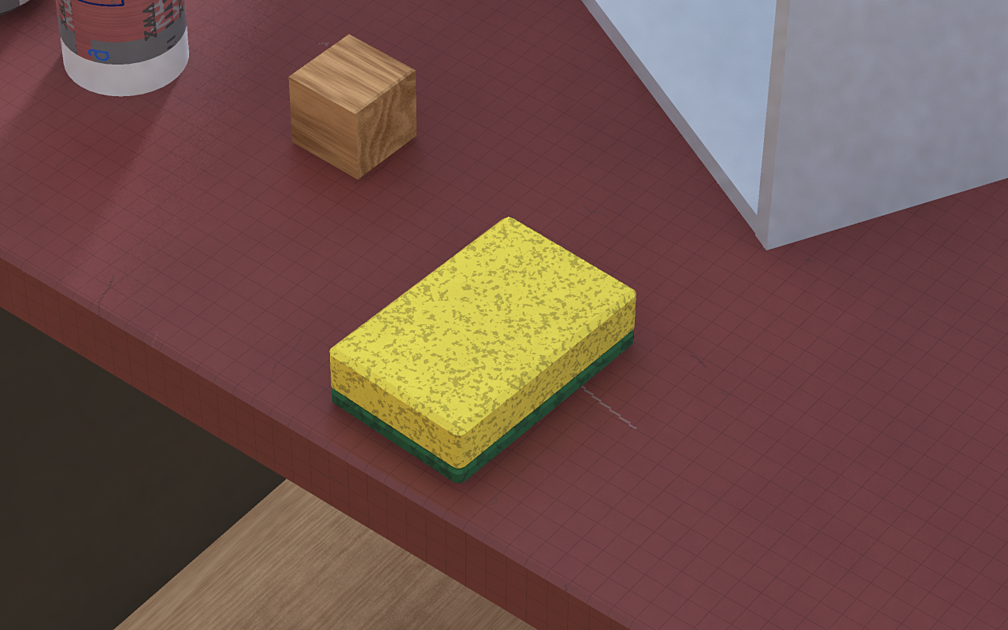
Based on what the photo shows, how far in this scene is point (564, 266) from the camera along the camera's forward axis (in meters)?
0.975

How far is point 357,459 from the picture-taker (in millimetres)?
945

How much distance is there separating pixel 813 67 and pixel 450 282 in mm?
140

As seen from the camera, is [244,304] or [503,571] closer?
[503,571]

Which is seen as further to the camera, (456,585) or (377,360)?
(456,585)

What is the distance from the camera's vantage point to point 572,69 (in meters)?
1.090

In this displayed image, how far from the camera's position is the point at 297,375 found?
97.2cm

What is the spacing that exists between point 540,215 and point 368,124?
6.9 centimetres

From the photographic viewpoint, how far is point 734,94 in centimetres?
106.7

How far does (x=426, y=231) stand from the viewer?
3.359 ft

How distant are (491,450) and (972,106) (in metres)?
0.215

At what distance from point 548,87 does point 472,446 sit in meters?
0.200

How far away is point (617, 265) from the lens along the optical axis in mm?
1012

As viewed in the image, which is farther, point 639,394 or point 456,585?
point 456,585

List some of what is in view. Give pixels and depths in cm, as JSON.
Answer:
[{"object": "sponge", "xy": [482, 348], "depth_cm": 94.6}]

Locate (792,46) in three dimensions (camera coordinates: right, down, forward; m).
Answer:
(0.095, -0.088, 0.957)

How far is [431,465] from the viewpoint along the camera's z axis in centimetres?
94.0

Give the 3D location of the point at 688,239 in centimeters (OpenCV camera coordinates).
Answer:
(6.5, -2.6, 102.2)
